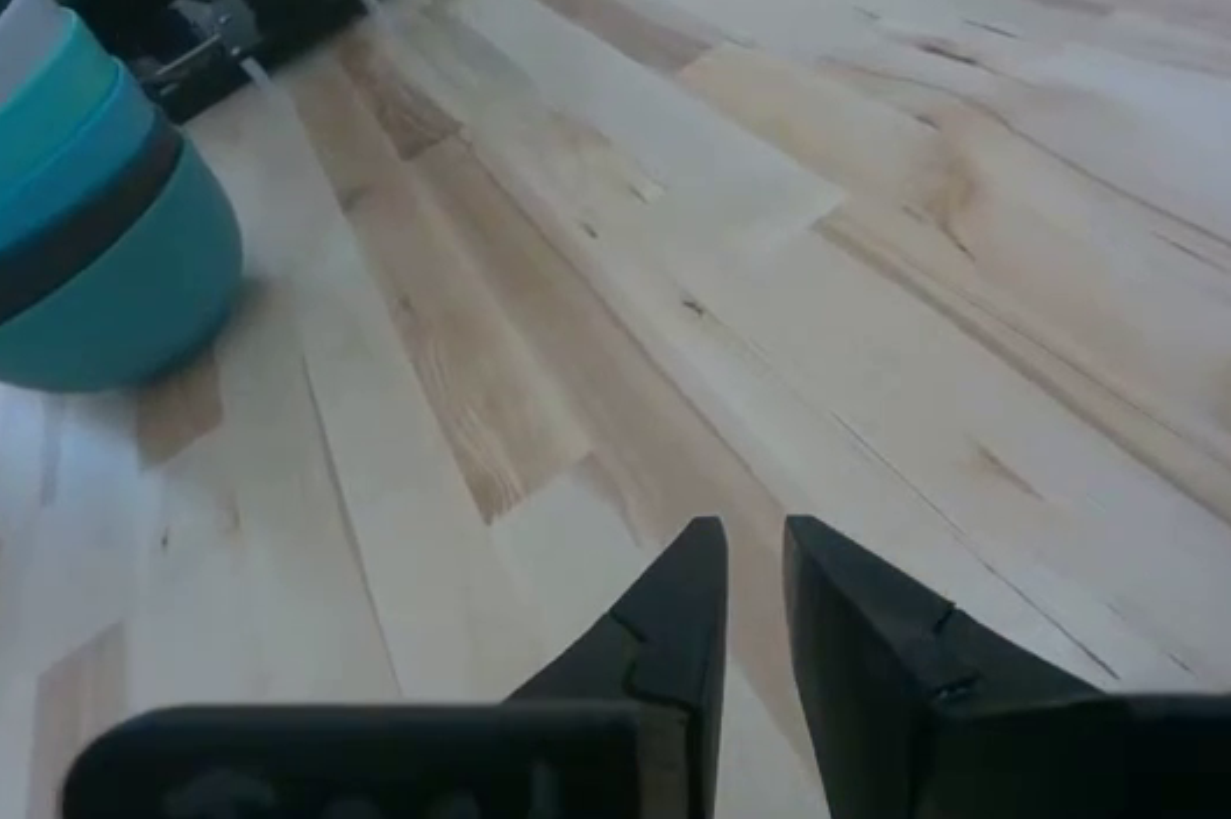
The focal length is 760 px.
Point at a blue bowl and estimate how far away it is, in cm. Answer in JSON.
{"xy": [126, 319], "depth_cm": 33.4}
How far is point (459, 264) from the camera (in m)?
0.345
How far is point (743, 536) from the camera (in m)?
0.215
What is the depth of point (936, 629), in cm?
7.1
